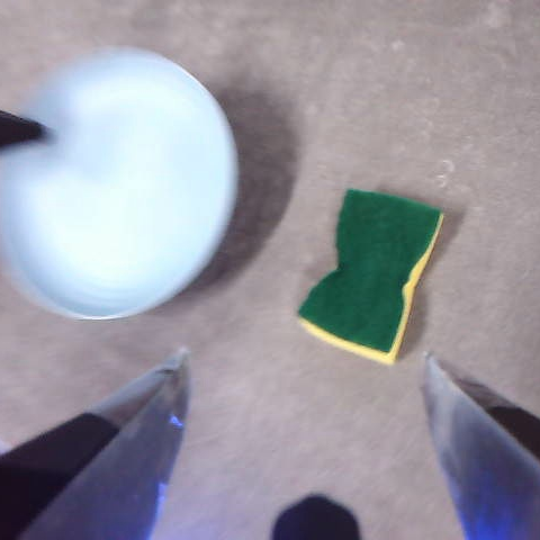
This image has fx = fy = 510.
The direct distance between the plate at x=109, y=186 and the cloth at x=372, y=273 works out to 24 cm.
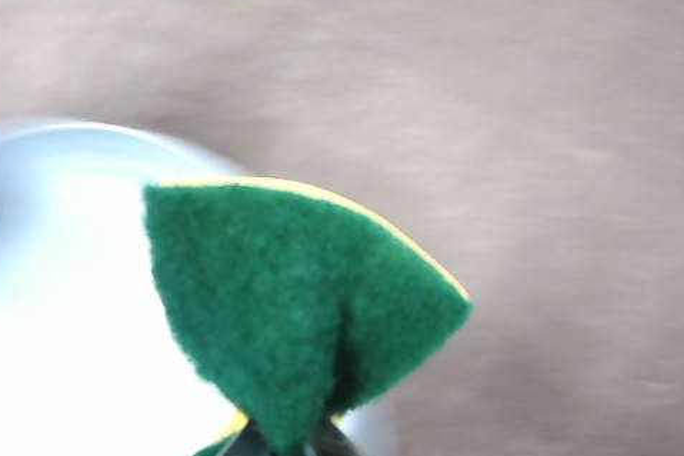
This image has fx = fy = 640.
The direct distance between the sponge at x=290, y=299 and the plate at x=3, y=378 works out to 20 cm.
